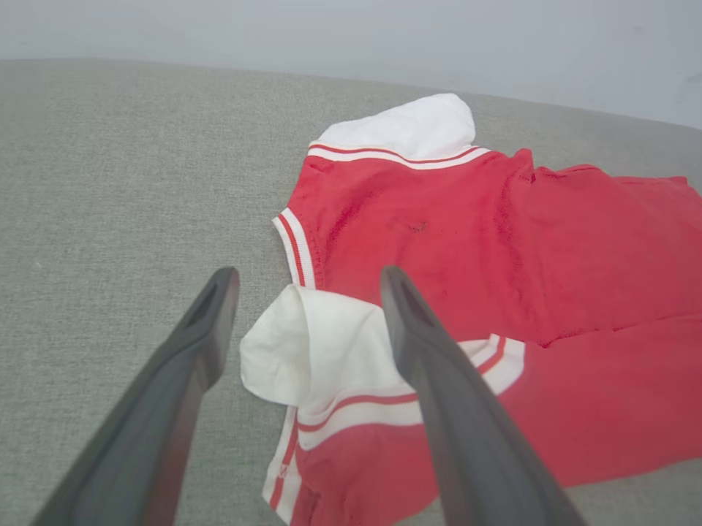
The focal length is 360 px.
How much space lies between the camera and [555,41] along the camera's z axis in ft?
1.834

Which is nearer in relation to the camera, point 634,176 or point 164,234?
point 164,234

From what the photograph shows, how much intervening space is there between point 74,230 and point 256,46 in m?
0.400

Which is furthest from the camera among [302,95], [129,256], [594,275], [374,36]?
[374,36]

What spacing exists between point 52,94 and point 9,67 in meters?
0.083

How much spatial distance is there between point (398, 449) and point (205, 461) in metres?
0.089

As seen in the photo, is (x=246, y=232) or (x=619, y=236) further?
(x=619, y=236)

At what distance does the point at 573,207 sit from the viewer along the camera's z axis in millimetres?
319

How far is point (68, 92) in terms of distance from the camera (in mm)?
289

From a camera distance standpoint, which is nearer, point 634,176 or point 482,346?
point 482,346

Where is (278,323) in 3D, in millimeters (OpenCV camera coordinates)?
(-35, 29, 173)

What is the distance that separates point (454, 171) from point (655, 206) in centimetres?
21.1

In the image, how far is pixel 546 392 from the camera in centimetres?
21.3

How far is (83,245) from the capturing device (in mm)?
201

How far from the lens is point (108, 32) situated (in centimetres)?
43.8

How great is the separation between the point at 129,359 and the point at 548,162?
0.382 m

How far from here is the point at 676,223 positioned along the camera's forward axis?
34.1 cm

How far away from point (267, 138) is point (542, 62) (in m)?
0.529

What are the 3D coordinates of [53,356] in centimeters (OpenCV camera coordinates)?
(-14.8, 4.7, 16.6)

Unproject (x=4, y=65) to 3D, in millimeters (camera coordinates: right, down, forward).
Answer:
(-339, -194, 306)

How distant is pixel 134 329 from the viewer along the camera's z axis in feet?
0.598

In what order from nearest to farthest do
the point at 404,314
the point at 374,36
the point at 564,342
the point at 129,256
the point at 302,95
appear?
1. the point at 404,314
2. the point at 129,256
3. the point at 564,342
4. the point at 302,95
5. the point at 374,36

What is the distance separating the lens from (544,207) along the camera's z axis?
0.309 metres
